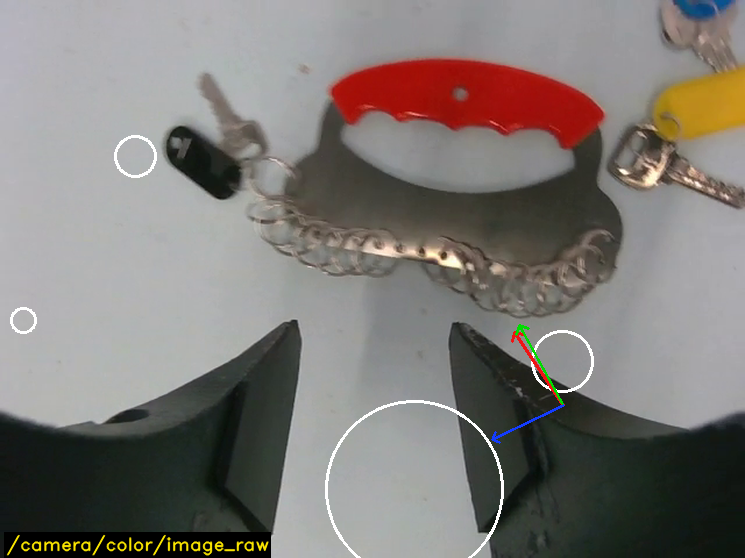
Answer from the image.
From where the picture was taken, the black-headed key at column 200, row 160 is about twenty-two centimetres away.
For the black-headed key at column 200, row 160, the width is two centimetres.
